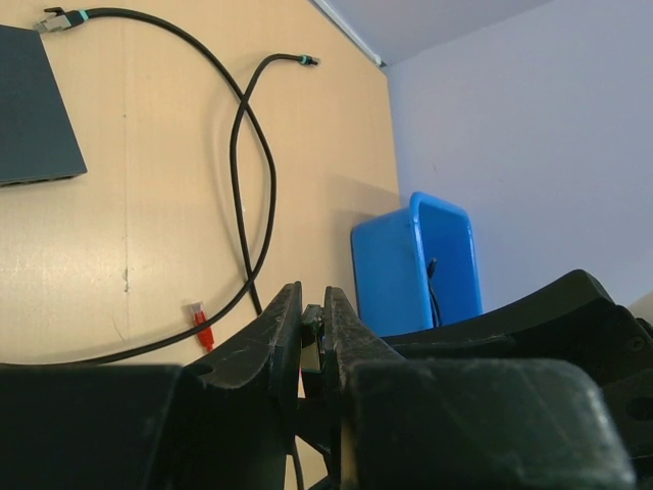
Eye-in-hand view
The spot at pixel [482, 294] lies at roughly 775mm from the camera.
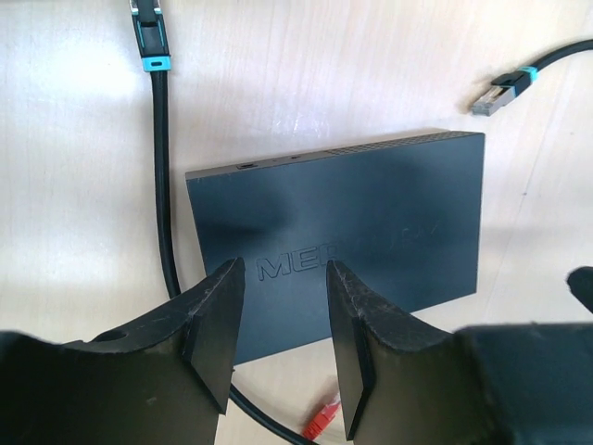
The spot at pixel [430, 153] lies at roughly 188mm from the camera.
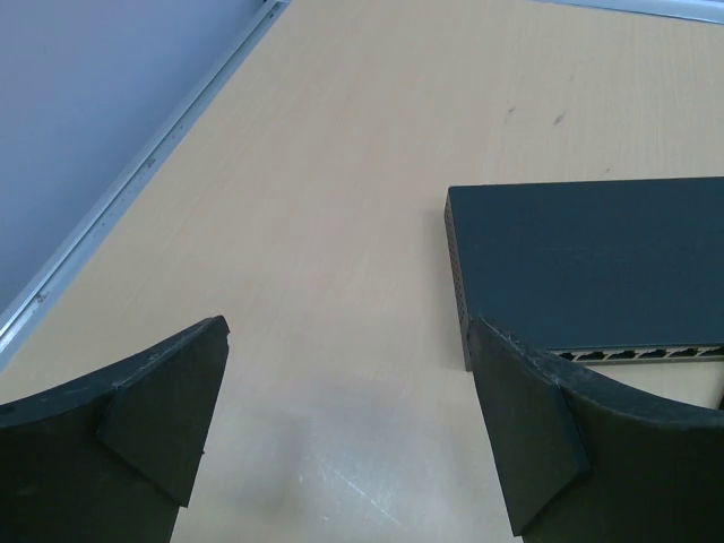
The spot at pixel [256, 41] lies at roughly 409mm from the camera.
